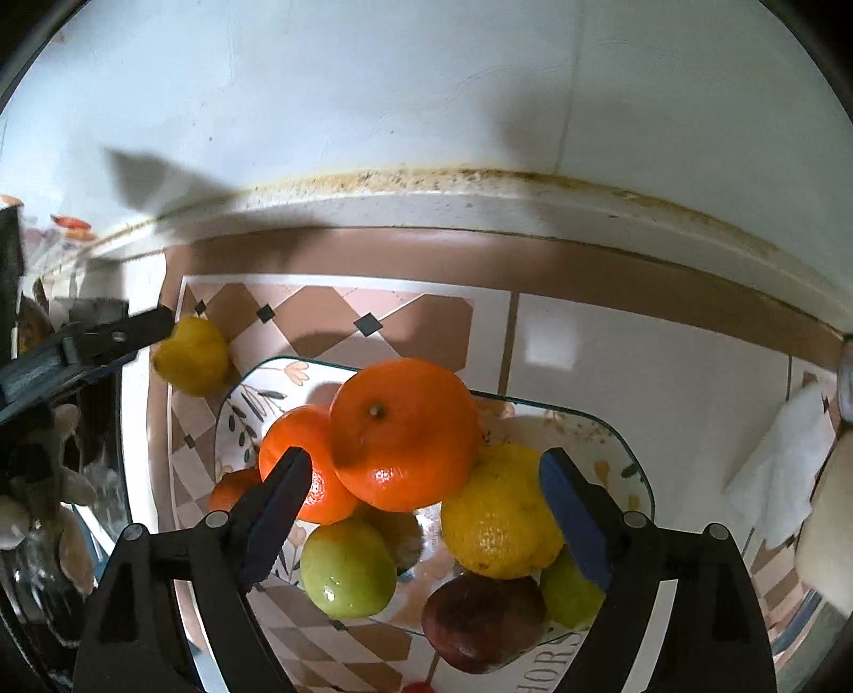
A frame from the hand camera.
> What vertical direction in the picture is the large orange at (404, 417) from the yellow lemon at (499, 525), up or down? Answer in JSON.
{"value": "up"}
> From the camera's view, compared with the green apple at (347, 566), is the yellow lemon right or left? Answer in JSON.
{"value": "right"}
> Hey, can you tell me if the large orange at (404, 417) is narrower than 0.031 m? Answer in JSON.
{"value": false}
> In camera-relative terms, what left/right, up/down and forward/back movement carries the green apple at (347, 566) to the position of the large orange at (404, 417)? (Unit: metres) Use signs: + is right and down and forward. Answer in JSON.
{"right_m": 0.032, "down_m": -0.085, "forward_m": -0.028}
